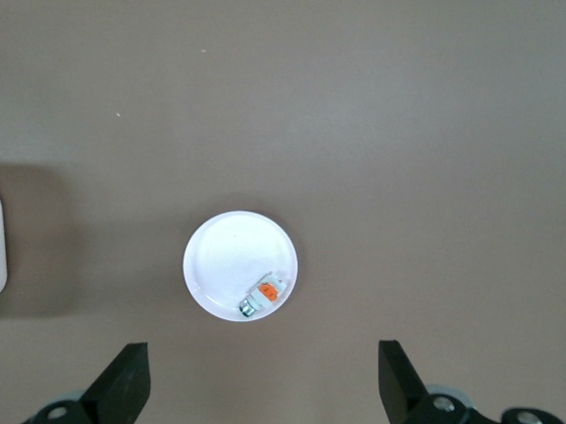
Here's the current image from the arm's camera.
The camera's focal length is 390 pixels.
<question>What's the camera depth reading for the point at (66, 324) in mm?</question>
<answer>659</answer>
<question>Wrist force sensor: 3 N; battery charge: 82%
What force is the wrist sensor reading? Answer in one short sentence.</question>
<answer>The wrist force sensor reads 3 N.</answer>
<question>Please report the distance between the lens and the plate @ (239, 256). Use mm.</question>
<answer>643</answer>
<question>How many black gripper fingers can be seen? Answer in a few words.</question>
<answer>Two black fingers</answer>
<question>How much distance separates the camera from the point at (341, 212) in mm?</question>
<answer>646</answer>
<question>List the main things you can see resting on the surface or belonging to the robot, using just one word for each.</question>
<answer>Plate, part, gripper</answer>
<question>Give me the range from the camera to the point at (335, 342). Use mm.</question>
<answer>674</answer>
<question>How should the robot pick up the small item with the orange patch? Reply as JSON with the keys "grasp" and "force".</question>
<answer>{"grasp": "close the fingers across its narrow sides", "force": "gentle"}</answer>
